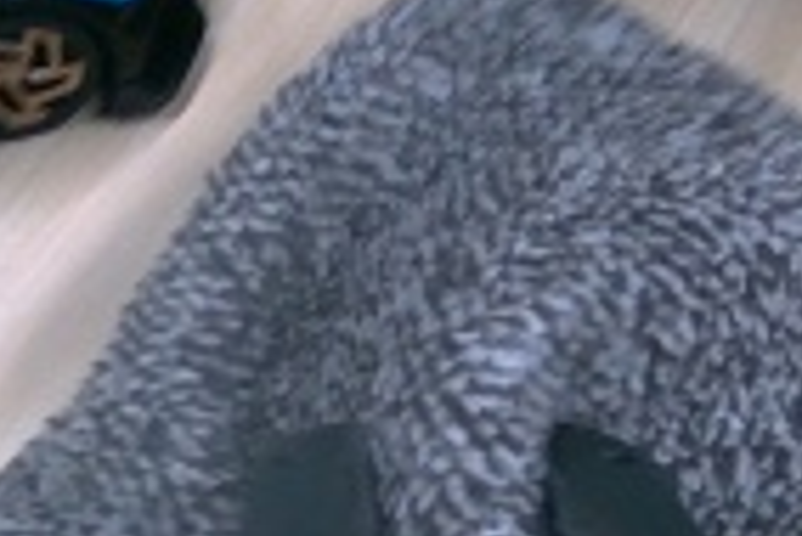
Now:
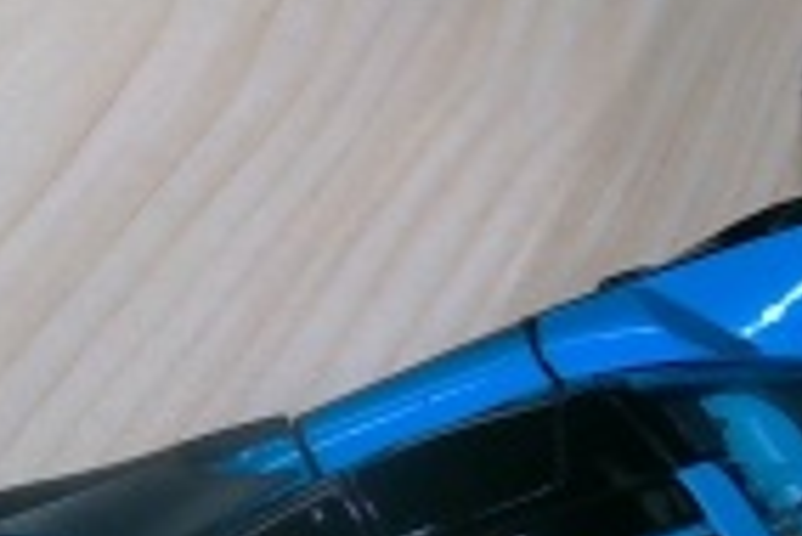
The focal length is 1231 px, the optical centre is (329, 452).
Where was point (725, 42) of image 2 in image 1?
out of view
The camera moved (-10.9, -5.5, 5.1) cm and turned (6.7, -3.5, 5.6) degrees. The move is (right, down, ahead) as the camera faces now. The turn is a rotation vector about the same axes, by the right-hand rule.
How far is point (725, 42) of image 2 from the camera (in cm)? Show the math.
Match in image 1: out of view, so can't triangulate
Depth by eye ≈ 17.9 cm
